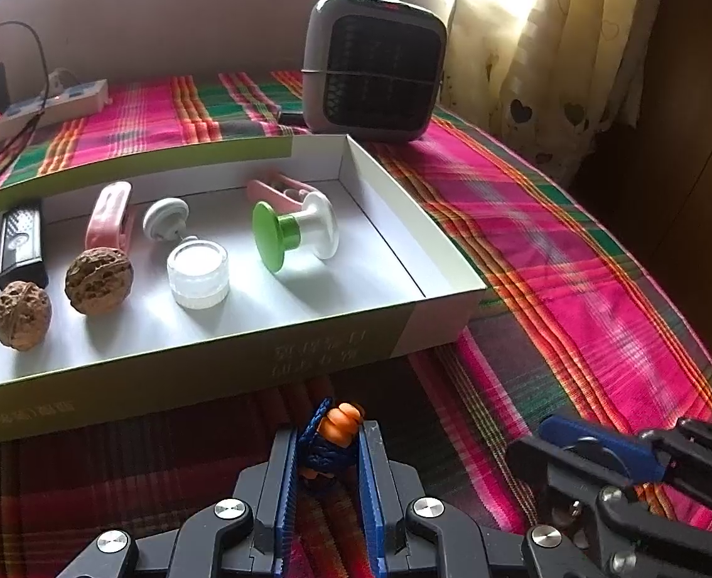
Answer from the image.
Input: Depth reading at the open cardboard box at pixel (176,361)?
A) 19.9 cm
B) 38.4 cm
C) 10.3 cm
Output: C
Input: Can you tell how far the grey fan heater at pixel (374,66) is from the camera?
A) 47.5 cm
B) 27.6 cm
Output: B
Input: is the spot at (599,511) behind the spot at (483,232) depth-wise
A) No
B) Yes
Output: A
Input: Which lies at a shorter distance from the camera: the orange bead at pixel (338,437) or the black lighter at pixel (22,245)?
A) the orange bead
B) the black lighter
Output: A
